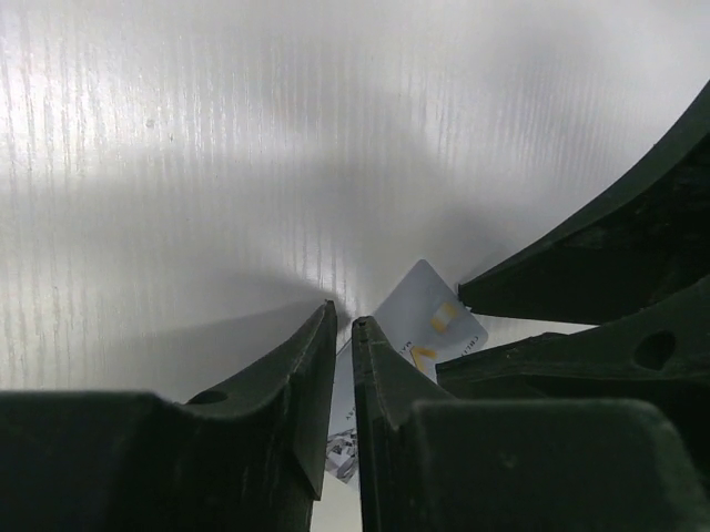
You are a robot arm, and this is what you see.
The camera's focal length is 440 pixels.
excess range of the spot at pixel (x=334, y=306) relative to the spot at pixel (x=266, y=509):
3 in
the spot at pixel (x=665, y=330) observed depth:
3 in
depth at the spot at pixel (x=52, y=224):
4 in
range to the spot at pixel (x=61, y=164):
4 in
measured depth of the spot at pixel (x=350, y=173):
6 in
